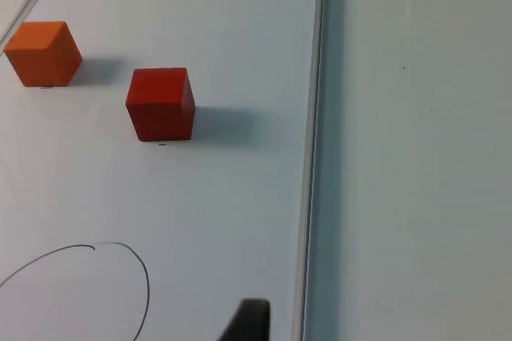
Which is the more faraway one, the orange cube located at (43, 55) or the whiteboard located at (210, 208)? the orange cube
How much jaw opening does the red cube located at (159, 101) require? 6.7 cm
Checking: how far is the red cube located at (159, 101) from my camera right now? 50.4 cm
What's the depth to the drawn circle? 46.6 cm
